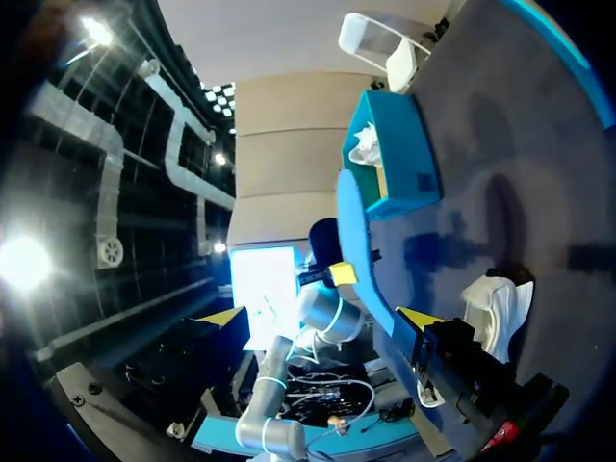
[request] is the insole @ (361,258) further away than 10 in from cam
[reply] nope
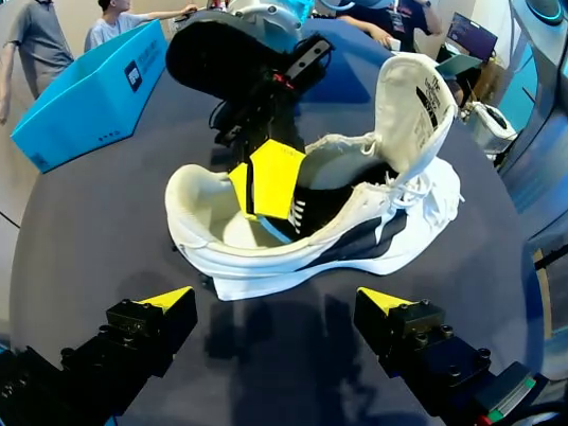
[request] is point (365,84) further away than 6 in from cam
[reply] yep
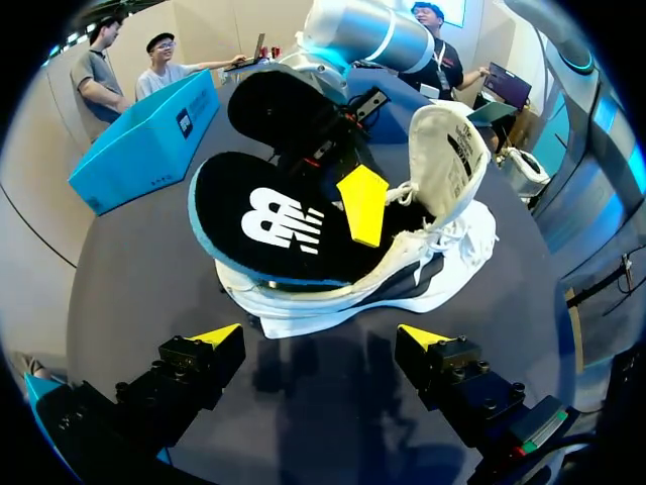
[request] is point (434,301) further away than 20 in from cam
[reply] nope
